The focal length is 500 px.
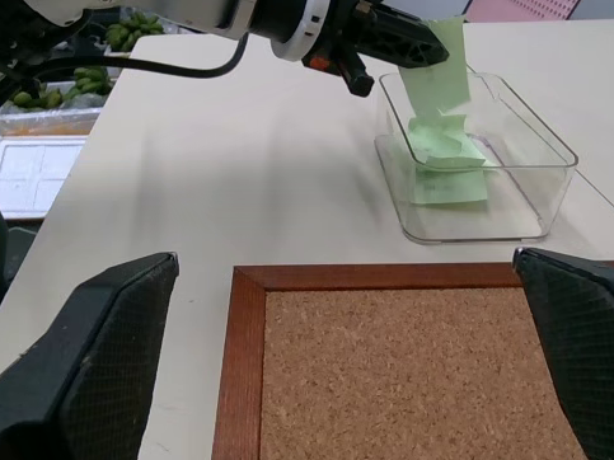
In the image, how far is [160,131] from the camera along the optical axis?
467 millimetres

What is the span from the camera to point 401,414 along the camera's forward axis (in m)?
0.230

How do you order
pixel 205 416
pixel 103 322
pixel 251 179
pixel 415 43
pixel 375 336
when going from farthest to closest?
pixel 251 179 → pixel 415 43 → pixel 375 336 → pixel 205 416 → pixel 103 322

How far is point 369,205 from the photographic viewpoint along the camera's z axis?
372 mm

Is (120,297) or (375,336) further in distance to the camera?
(375,336)

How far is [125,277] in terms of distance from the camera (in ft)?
0.264

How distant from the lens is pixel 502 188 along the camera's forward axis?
1.274ft

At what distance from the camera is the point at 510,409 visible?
23.4cm

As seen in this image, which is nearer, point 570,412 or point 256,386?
point 570,412

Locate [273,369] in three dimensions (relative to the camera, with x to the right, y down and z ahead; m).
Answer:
(-0.016, 0.069, 0.248)

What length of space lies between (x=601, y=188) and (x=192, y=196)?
1.039 ft

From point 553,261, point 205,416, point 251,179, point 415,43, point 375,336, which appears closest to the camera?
point 553,261

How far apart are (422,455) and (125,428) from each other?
0.578ft

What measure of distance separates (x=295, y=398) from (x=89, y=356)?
18.5cm

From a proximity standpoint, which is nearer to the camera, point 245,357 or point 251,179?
point 245,357

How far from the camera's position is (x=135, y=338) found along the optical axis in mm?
77

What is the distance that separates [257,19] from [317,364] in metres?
0.187

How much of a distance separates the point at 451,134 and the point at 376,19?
0.133 m

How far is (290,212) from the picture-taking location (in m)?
0.367

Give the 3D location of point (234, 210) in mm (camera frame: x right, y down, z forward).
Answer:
(-54, -15, 371)

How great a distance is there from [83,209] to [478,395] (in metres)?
0.299

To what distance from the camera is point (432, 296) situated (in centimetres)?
28.9

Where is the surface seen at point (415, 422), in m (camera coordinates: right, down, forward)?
(0.049, 0.087, 0.227)
